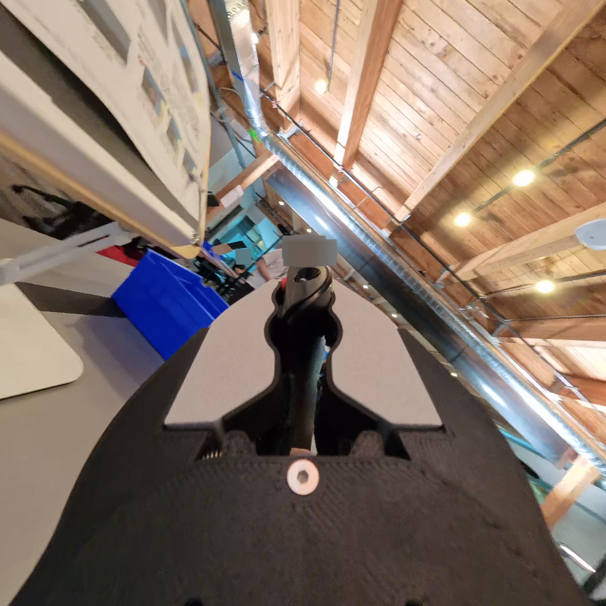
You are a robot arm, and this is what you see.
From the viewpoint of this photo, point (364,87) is 2.73m away.
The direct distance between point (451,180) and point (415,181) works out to 0.56m.
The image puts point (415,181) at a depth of 3.52m.
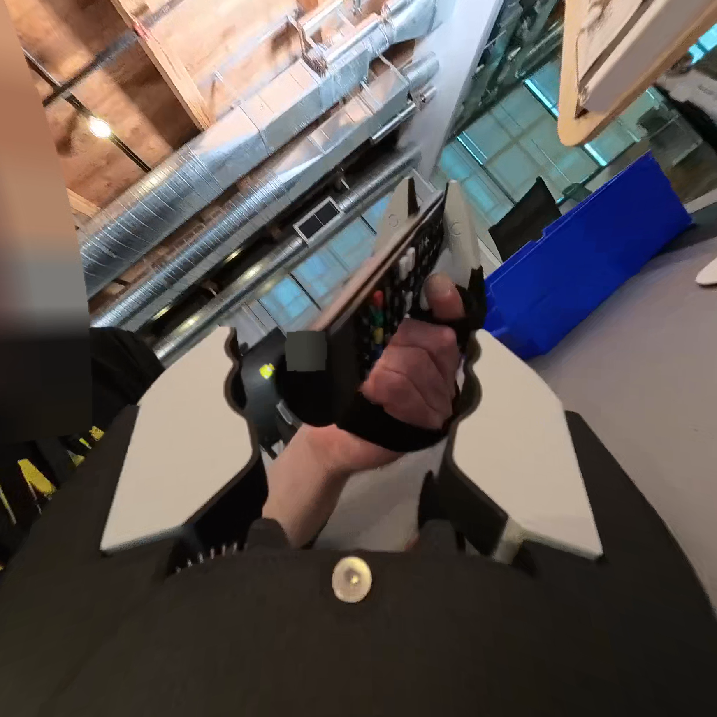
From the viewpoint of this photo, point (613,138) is 4.82m away.
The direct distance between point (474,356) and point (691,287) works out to 0.30m.
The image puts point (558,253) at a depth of 0.39m.
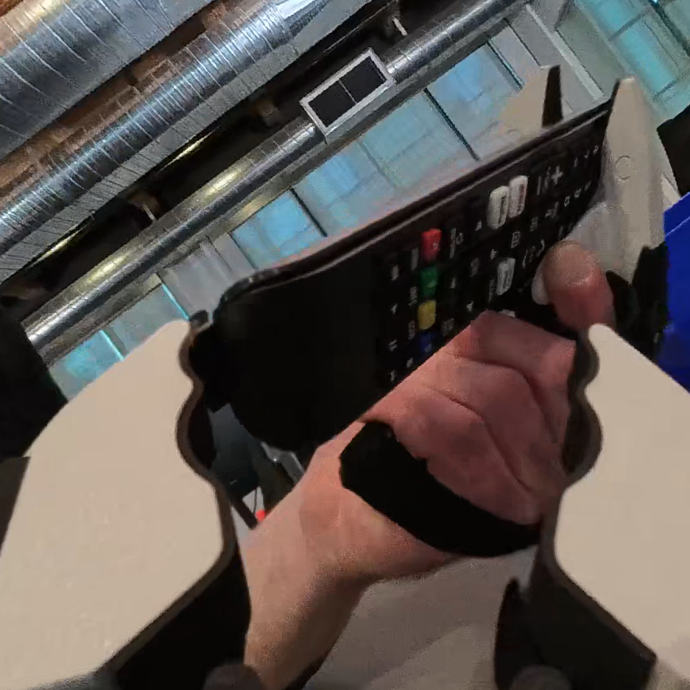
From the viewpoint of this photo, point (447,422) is 0.18m away.
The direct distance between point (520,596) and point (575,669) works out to 0.26m.
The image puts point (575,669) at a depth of 0.07m.
